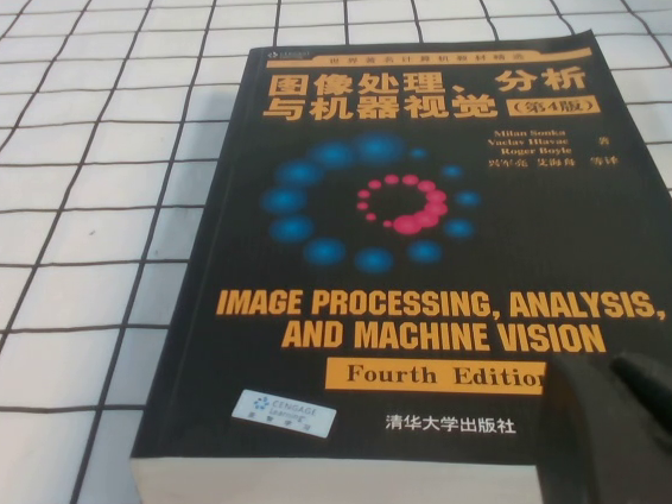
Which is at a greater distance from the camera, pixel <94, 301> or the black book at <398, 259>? Pixel <94, 301>
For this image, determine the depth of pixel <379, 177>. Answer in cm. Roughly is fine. 32 centimeters
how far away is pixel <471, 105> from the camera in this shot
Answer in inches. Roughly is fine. 14 inches
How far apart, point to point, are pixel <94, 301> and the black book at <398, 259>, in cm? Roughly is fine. 14 centimeters
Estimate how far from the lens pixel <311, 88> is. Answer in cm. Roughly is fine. 39 centimeters
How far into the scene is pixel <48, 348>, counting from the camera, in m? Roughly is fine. 0.31 meters
